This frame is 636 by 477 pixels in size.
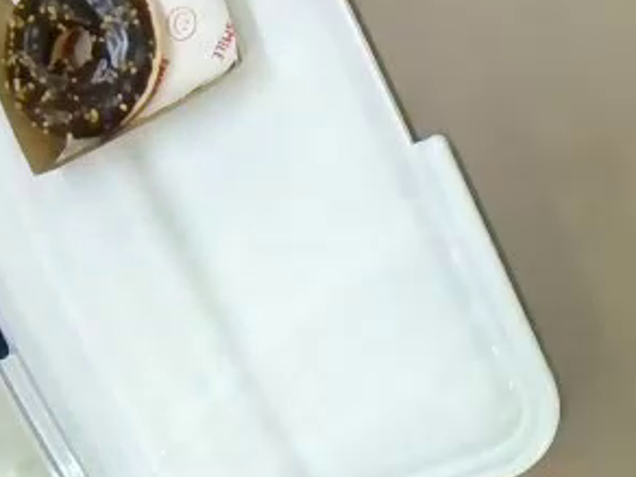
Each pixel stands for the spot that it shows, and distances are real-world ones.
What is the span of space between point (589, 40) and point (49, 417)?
0.388 metres

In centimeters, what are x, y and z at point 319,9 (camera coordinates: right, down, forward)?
(-0.1, -11.3, 38.2)

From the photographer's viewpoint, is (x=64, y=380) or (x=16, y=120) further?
(x=64, y=380)

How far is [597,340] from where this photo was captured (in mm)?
395

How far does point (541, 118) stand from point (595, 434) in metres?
0.176

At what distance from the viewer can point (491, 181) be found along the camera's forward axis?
39.1cm

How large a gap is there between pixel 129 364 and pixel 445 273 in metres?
0.197

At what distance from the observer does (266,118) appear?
1.320 ft

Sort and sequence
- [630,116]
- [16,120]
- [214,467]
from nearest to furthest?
[630,116], [16,120], [214,467]

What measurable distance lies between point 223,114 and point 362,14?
0.088 metres

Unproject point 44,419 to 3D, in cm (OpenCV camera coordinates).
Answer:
(-17.8, 11.3, 48.1)

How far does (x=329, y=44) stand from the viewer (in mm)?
384

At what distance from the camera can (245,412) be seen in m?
0.446

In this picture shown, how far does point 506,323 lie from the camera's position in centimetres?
37.7

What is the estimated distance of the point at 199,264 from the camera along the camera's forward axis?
43.2 cm

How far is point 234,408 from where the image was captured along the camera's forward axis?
448mm

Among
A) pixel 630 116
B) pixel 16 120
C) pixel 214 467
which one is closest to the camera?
pixel 630 116

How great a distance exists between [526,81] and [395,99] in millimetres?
65

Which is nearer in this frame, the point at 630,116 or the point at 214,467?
the point at 630,116

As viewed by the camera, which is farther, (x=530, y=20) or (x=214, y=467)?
(x=214, y=467)

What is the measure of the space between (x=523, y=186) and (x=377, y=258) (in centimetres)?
8.3

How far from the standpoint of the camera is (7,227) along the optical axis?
0.461 meters

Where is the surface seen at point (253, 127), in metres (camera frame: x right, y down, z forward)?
(-0.034, -0.057, 0.405)
